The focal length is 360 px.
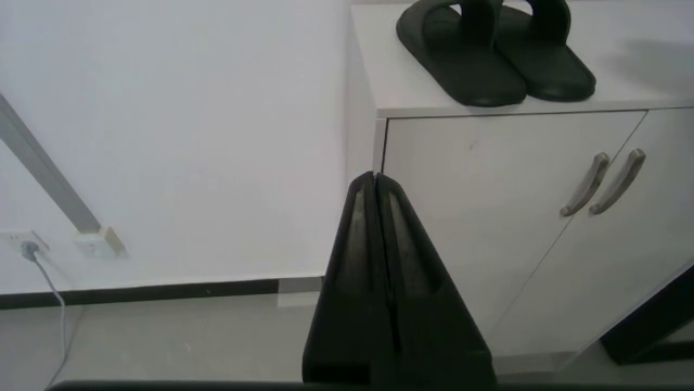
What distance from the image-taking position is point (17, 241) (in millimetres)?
742

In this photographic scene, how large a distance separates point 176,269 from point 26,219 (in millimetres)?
304

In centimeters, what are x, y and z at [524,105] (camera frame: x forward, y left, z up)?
(29.6, -15.2, 8.0)

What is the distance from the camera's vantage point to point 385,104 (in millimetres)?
284

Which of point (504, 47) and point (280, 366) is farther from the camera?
point (280, 366)

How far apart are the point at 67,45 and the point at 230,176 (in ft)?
0.99

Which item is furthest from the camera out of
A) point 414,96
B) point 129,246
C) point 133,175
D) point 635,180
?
point 129,246

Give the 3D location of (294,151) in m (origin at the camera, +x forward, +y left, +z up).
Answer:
(0.640, 0.090, 0.089)

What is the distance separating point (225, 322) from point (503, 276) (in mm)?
698

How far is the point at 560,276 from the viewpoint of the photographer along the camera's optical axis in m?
0.52

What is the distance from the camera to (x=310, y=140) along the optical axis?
62.7cm

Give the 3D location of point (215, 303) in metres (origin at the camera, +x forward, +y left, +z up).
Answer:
(0.931, 0.340, -0.271)

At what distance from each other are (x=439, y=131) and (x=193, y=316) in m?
0.85

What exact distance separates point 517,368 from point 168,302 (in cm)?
90.4

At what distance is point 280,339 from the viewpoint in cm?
88.0

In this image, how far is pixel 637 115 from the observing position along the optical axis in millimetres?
316

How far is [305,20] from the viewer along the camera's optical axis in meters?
0.50

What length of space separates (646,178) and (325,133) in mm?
443

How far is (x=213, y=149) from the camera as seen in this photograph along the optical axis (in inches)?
24.56

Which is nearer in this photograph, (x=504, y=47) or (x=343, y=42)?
(x=504, y=47)

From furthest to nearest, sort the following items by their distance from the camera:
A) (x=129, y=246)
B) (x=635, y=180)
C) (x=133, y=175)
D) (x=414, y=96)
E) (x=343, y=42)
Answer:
(x=129, y=246) → (x=133, y=175) → (x=343, y=42) → (x=635, y=180) → (x=414, y=96)

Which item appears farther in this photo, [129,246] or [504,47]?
[129,246]

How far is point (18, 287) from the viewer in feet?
2.80
